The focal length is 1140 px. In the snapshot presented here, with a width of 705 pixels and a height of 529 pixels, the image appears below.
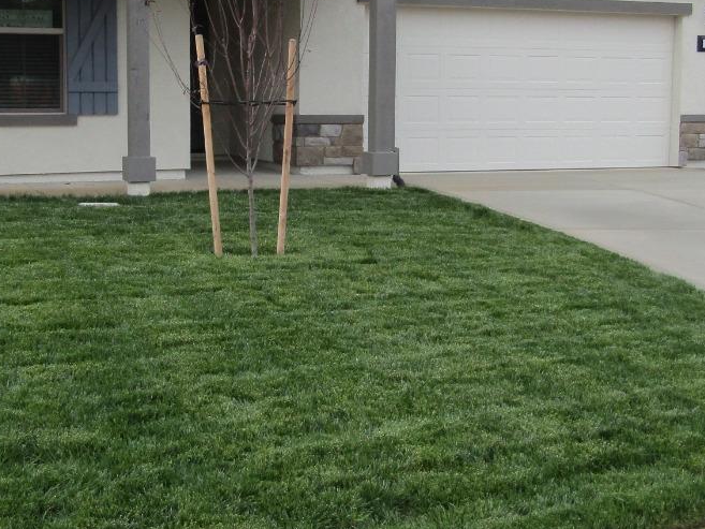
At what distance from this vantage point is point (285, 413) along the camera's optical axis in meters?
5.09

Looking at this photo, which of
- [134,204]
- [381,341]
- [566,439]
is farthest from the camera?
[134,204]

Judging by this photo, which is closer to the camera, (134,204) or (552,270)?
(552,270)

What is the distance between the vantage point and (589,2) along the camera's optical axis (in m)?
14.9

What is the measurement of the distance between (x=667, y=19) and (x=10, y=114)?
8.80 m

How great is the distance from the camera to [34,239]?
8479 mm

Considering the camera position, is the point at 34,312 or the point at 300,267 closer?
the point at 34,312

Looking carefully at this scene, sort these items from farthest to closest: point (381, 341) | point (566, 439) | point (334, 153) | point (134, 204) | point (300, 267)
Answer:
point (334, 153) → point (134, 204) → point (300, 267) → point (381, 341) → point (566, 439)

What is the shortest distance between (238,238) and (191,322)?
2.57 m

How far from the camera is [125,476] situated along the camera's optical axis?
14.0 ft

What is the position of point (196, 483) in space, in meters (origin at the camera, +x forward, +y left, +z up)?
(4.28, 0.59, -0.82)

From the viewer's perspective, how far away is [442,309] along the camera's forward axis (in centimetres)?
711

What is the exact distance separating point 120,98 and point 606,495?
9.10 metres

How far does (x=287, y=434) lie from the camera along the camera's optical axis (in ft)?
15.9

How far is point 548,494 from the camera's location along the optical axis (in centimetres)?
448

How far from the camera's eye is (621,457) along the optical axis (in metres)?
4.93

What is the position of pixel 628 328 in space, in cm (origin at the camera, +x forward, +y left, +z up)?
(701, -164, -38)

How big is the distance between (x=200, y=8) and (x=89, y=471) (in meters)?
11.2

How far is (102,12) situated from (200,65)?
15.0 ft

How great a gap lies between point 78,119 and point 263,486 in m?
8.73

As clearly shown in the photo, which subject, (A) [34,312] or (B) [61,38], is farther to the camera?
(B) [61,38]

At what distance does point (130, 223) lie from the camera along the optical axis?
9.44m

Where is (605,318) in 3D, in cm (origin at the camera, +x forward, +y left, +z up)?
(720, -155, -32)
